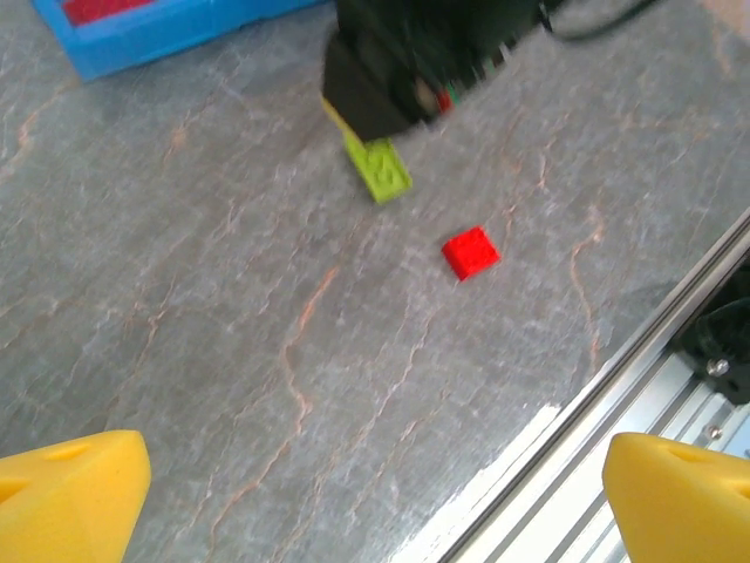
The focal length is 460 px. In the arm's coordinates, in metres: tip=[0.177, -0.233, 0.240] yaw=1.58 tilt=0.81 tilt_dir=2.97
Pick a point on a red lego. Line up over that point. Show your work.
Red lego: at (470, 252)
Spot straight below the gripper: (317, 448)
Error right in the image ≈ 0.110 m
Error up in the image ≈ 0.141 m
Image right, in the arm's axes = (cos(yaw), sin(yaw)) = (cos(1.58), sin(1.58)) = (-0.009, 1.000)
Image up, in the arm's axes = (-sin(yaw), cos(yaw)) = (-1.000, -0.009)
Move = error right · image right + error up · image up = 0.110 · (-0.009, 1.000) + 0.141 · (-1.000, -0.009) = (-0.142, 0.109) m
Goal = tip + move = (0.177, -0.233) + (-0.142, 0.109) = (0.035, -0.124) m
Distance to move = √((-0.142)² + 0.109²) = 0.179 m
Lined up before moving (within 0.02 m)? 0.179 ≥ 0.02, so no
